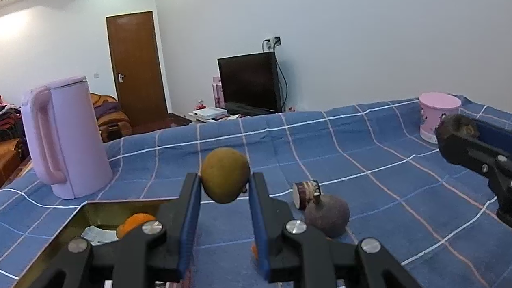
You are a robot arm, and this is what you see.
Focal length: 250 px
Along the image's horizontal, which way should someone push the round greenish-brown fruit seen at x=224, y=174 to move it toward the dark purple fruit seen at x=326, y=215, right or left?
Right
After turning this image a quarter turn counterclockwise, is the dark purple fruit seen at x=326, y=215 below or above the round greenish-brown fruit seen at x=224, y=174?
Above
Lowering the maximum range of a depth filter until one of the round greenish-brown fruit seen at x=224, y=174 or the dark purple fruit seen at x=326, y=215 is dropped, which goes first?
The dark purple fruit
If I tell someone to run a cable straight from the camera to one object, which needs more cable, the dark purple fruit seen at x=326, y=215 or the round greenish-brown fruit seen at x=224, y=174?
The dark purple fruit
